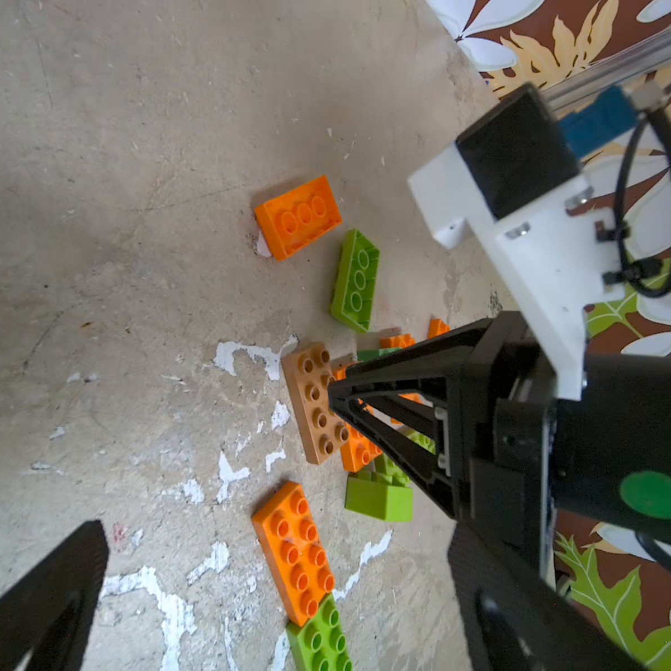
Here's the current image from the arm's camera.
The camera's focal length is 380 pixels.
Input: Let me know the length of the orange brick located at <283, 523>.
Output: approx. 2.6 inches
